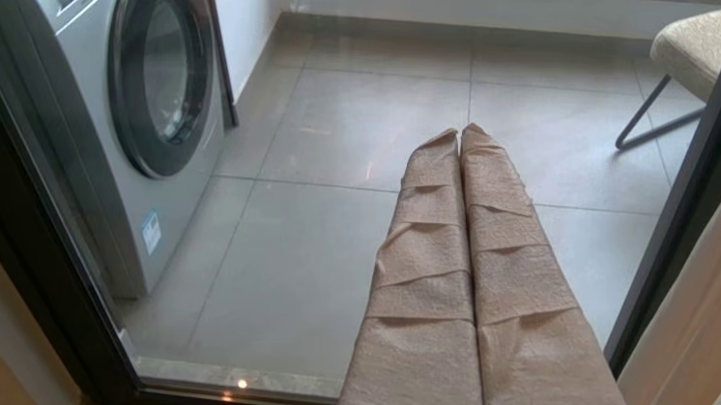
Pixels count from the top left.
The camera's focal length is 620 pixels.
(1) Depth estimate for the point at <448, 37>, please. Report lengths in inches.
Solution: 84.5 in
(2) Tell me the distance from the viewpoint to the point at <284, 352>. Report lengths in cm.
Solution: 140.5 cm
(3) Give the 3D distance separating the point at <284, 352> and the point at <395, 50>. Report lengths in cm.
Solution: 114.6 cm
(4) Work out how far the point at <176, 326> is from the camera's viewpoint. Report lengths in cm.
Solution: 146.7 cm
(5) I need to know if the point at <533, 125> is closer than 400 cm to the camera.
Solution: yes
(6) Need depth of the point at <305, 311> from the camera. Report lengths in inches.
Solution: 57.8 in
